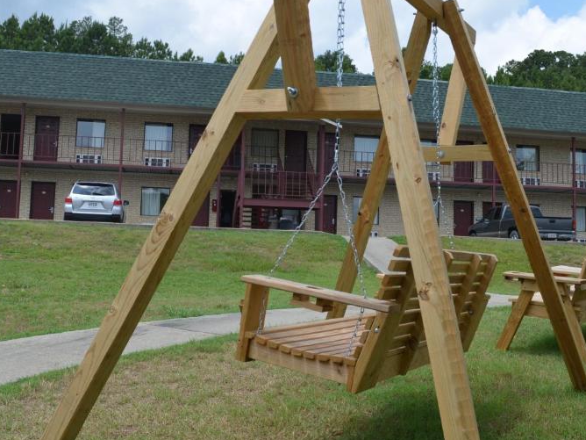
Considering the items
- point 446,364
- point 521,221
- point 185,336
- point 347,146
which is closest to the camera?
point 446,364

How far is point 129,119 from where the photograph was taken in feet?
89.9

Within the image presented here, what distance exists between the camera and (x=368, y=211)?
5.06 metres

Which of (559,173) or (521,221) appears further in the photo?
(559,173)

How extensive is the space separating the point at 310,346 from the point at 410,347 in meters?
0.52

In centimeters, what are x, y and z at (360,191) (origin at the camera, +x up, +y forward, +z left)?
(124, 2839, -289)

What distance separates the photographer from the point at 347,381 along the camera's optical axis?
317cm

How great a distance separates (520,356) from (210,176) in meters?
3.81

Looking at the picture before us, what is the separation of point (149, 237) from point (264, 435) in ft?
4.34

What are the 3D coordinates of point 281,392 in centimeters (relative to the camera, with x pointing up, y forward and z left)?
(-120, 468, 8)

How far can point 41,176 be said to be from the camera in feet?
87.3

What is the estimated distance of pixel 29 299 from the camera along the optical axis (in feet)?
30.6

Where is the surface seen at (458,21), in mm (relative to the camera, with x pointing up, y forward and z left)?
(1280, 4287, -1067)

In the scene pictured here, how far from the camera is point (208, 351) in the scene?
19.5ft

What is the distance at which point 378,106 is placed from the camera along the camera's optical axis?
298 centimetres

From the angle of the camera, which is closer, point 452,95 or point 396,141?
point 396,141

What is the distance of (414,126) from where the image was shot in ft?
9.31

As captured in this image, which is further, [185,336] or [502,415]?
[185,336]

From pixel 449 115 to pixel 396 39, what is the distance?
2.44 m

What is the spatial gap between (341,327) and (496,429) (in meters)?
1.06

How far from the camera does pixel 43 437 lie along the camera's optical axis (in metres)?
3.33

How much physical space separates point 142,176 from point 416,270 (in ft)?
83.0

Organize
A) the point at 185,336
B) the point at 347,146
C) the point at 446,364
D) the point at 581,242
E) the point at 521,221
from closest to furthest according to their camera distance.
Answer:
1. the point at 446,364
2. the point at 521,221
3. the point at 185,336
4. the point at 581,242
5. the point at 347,146
